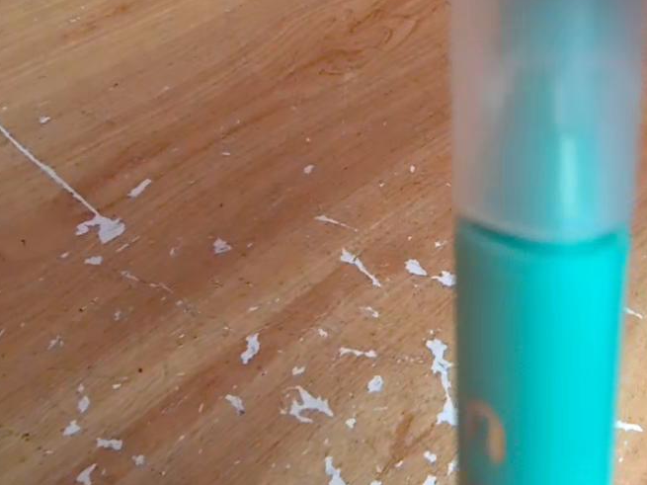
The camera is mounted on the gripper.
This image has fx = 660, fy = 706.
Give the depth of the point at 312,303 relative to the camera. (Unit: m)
0.284 m
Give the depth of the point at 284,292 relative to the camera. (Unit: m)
0.286 m
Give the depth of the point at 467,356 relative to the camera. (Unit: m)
0.058 m
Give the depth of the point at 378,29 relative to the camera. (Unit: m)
0.357 m
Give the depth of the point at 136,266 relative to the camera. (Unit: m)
0.293 m
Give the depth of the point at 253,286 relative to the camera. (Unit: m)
0.288 m
